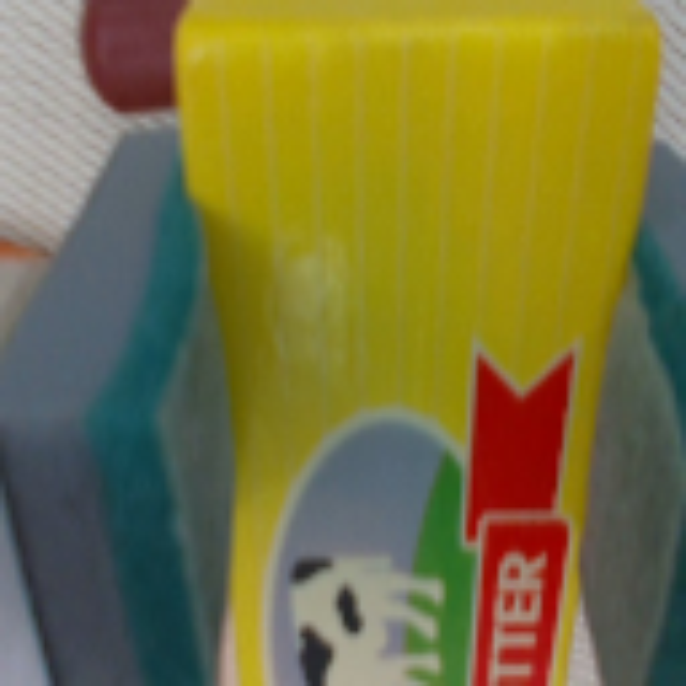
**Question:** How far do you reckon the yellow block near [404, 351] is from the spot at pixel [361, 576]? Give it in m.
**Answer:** 0.024 metres

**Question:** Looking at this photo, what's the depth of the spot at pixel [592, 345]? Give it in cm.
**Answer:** 7.4 centimetres

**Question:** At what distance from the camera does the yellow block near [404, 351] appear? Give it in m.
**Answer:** 0.075 metres

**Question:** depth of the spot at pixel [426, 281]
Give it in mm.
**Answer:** 72 millimetres

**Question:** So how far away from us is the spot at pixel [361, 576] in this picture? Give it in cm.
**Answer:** 8.4 centimetres

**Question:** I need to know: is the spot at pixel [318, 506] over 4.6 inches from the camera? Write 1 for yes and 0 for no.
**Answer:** 0

